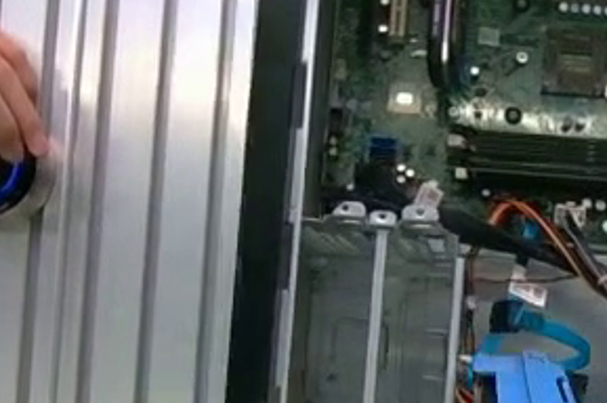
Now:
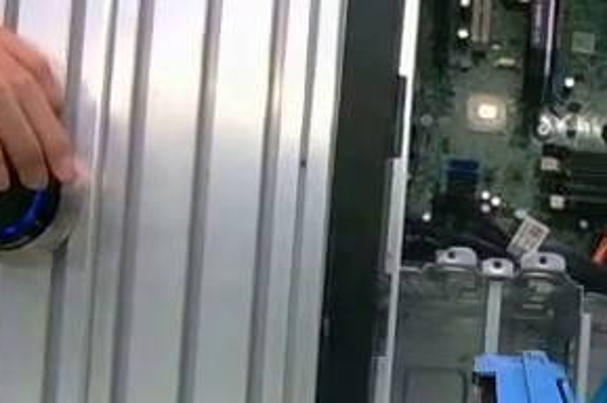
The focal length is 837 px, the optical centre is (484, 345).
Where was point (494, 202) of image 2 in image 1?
[409, 174]
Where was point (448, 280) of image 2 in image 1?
[352, 234]
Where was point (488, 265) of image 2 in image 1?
[374, 216]
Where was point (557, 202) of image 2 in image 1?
[461, 173]
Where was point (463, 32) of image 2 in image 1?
[383, 27]
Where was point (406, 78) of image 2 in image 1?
[308, 63]
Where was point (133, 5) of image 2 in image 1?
[100, 4]
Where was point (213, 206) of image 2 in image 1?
[169, 179]
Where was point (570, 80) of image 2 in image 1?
[475, 69]
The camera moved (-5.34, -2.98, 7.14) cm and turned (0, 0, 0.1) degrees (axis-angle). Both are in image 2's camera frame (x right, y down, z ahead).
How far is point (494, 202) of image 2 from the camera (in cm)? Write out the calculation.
In image 1: (409, 174)
Lens distortion: small
Without the rotation = (409, 174) rotated by (0, 0, -0.1) degrees = (409, 174)
Parallax in x = 409 - 494 = -85 px
Pixels from centre = 409 - 484 = -75 px
Depth = (focal length * move right - pixels from centre * move ahead) / parallax = (837 * (-5.34) - (-75) * 7.14) / (-85) = (-4469.58 - (-535.5)) / (-85) = -3934.08 / (-85) = 46.3 cm
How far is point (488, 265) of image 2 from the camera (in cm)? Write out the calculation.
In image 1: (374, 216)
Lens distortion: small
Without the rotation = (374, 216) rotated by (0, 0, -0.1) degrees = (374, 216)
Parallax in x = 374 - 488 = -114 px
Pixels from centre = 374 - 484 = -110 px
Depth = (focal length * move right - pixels from centre * move ahead) / parallax = (837 * (-5.34) - (-110) * 7.14) / (-114) = (-4469.58 - (-785.4)) / (-114) = -3684.18 / (-114) = 32.3 cm
